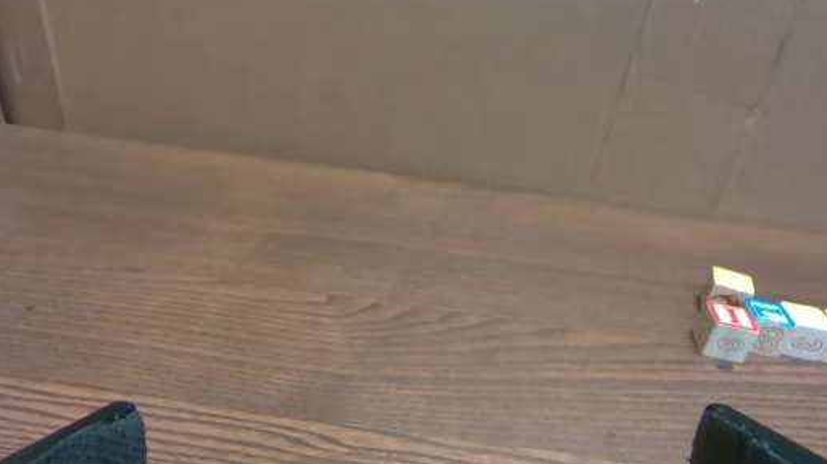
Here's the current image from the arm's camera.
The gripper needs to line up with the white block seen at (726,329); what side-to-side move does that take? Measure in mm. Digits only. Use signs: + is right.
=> 224
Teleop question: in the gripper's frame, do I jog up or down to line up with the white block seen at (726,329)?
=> down
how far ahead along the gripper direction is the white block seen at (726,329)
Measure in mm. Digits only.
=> 237
